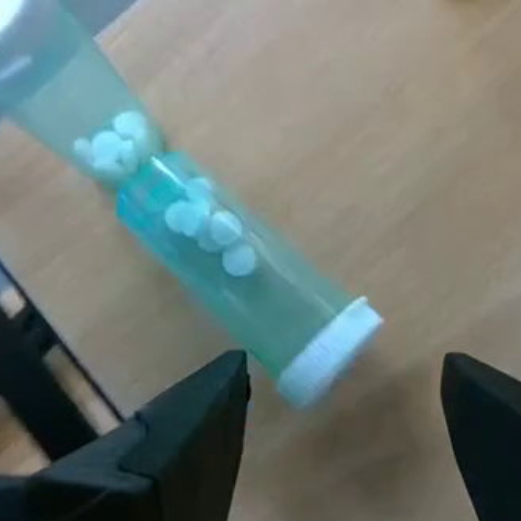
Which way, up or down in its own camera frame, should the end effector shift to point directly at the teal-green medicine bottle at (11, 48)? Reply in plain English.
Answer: Move up in the image.
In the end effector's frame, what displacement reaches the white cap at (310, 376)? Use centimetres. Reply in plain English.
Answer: Approximately 1.0 centimeters to the left, 0.6 centimeters up and 1.0 centimeters back.
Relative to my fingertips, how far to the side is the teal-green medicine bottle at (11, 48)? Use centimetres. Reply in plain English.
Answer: It comes to 5.4 centimeters to the left.
